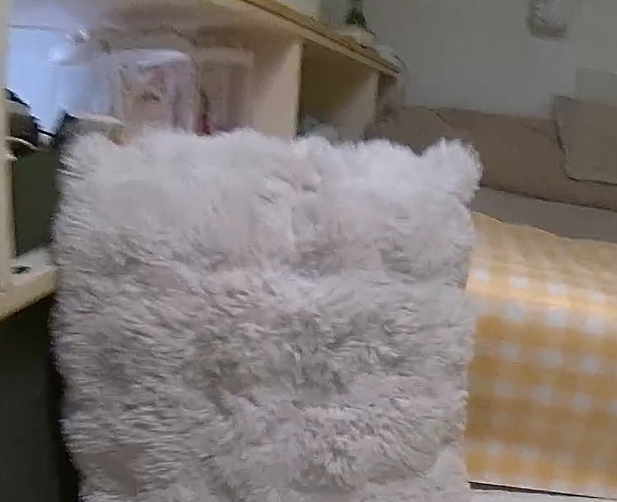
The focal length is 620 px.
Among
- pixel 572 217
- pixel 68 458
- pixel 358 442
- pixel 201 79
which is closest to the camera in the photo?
pixel 358 442

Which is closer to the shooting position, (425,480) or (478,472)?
(425,480)

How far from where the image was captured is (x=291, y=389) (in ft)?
1.523

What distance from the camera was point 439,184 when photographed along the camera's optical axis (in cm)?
52.4

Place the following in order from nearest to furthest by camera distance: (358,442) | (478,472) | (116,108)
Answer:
(358,442), (478,472), (116,108)

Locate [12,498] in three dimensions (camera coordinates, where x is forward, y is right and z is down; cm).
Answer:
(45.5, -26.3, 18.7)

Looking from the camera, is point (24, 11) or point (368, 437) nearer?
point (368, 437)

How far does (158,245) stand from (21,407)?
0.181 metres

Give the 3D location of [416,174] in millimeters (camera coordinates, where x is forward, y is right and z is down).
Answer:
(524, 90, -67)

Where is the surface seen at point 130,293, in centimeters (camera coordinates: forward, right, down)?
(46.0, -13.6, 2.6)

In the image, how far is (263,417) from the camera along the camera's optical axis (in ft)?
1.497

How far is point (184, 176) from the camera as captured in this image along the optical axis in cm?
49.1

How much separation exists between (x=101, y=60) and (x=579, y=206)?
4.224 feet

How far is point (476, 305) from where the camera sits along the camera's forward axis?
578 millimetres

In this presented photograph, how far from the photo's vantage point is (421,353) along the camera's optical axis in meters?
0.487

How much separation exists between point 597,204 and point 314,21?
3.074 ft

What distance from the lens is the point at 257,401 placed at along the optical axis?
1.504 feet

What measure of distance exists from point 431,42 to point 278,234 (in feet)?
5.449

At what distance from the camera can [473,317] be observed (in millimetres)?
536

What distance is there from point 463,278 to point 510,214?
1.065 metres

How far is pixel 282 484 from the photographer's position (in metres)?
0.457

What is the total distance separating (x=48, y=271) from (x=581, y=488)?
57.7cm

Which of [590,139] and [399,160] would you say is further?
[590,139]
